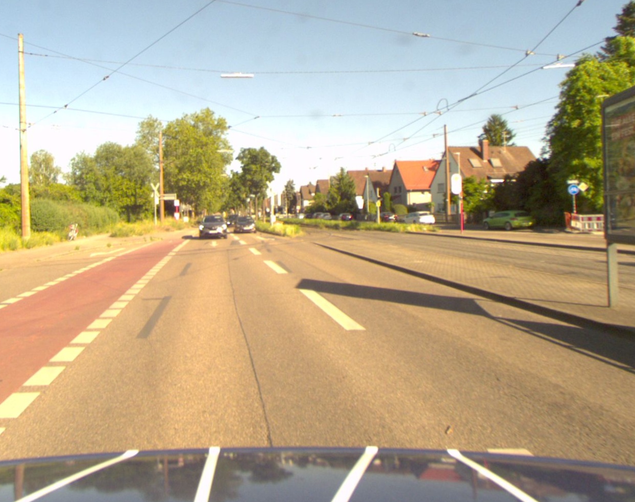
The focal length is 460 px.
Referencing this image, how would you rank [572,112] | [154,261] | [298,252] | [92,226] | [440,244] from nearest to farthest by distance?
[154,261] < [298,252] < [440,244] < [92,226] < [572,112]

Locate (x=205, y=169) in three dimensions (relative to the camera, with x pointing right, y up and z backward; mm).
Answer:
(-17100, 12219, -67036)

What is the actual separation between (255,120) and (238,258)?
576cm

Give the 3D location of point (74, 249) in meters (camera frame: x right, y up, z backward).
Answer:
(-11.26, -0.01, -19.65)

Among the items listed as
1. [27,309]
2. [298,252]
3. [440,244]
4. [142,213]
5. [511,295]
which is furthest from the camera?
[142,213]

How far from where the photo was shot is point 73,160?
4833 cm

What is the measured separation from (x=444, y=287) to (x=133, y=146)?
51.6 m

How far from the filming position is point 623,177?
22.3 feet

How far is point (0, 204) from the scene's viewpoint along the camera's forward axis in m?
26.9

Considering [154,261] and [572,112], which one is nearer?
[154,261]

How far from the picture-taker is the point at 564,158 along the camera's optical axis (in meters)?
34.8

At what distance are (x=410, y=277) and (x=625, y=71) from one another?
31341mm

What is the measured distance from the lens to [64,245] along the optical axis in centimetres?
2191

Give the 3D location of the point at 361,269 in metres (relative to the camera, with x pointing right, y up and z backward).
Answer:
(1.04, -0.49, -13.68)

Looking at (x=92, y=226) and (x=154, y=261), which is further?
(x=92, y=226)

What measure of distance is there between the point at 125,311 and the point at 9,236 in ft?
52.9

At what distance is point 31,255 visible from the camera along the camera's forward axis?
54.9 ft

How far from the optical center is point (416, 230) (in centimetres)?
3302

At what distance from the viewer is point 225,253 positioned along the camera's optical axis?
1841 cm

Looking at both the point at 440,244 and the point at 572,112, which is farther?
the point at 572,112

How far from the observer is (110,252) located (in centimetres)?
1981

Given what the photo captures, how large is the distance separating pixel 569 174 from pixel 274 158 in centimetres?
2813

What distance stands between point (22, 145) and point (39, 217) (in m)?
5.58
